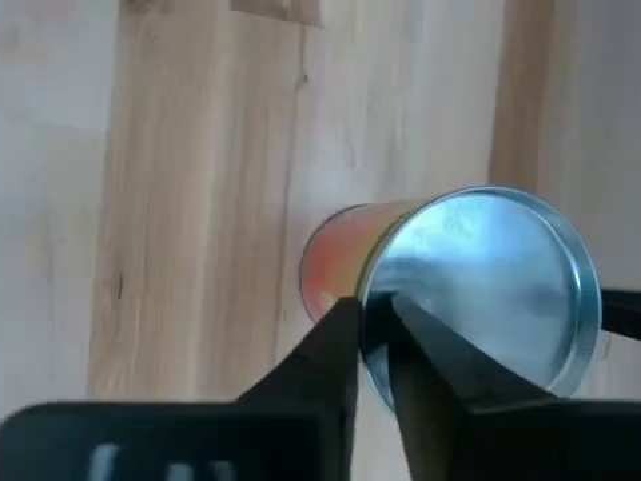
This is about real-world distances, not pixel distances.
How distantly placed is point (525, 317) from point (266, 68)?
5.21 inches

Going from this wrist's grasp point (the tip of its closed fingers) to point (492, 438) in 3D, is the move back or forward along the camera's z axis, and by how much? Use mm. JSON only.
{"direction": "back", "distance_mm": 57}

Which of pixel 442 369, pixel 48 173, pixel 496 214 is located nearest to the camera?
pixel 442 369

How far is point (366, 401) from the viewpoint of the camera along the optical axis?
7.57 inches

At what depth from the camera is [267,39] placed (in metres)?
0.175

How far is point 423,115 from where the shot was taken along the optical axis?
19.0 centimetres

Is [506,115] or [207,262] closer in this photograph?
[207,262]

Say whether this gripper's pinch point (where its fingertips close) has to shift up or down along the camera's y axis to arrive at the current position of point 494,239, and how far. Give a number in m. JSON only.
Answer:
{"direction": "up", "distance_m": 0.020}

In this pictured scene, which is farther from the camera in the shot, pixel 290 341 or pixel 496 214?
pixel 290 341

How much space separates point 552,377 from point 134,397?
15.1cm

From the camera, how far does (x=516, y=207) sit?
0.395 ft

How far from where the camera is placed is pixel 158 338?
0.173 metres

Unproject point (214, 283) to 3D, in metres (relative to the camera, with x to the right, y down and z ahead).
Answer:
(-0.043, 0.018, 0.176)

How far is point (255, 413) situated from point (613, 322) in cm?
17.6

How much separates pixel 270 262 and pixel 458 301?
86 millimetres

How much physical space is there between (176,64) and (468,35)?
0.126 m

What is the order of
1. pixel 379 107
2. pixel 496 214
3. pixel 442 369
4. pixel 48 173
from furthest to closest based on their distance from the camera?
pixel 379 107 → pixel 48 173 → pixel 496 214 → pixel 442 369

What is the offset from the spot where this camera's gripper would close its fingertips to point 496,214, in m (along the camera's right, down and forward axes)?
(0.036, -0.027, 0.011)

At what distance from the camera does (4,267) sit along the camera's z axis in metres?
0.160

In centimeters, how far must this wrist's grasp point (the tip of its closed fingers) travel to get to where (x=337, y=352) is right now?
3.5

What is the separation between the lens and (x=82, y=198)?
165mm

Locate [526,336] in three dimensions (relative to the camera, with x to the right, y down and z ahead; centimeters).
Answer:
(5.8, 2.7, 12.1)

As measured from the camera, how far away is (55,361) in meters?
0.166

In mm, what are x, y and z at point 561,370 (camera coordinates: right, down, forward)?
(69, 37, 122)

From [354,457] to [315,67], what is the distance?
0.169 metres

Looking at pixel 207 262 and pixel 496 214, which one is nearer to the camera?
pixel 496 214

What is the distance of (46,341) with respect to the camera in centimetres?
16.5
